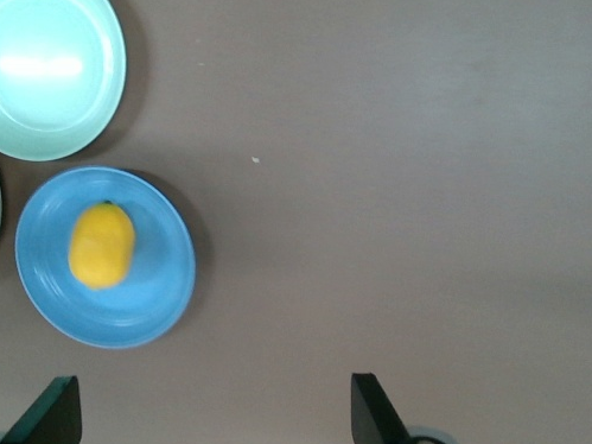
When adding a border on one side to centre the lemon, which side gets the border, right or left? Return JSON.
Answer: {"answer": "left"}
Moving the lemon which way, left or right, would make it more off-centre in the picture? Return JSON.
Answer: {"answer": "left"}
